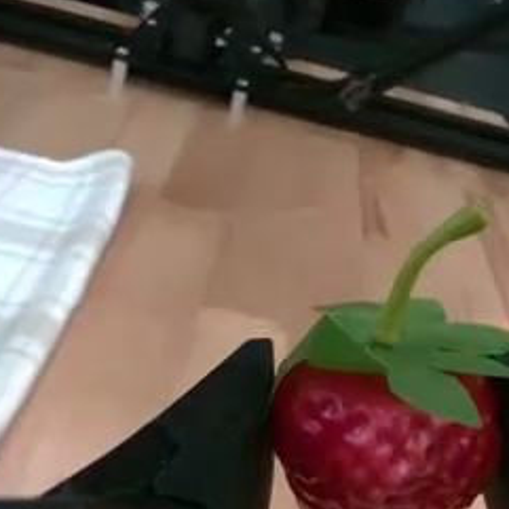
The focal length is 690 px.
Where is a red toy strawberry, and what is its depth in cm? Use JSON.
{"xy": [385, 438], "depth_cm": 8.4}
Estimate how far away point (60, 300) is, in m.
0.32
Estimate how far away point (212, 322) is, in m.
0.36
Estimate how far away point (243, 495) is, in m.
0.08
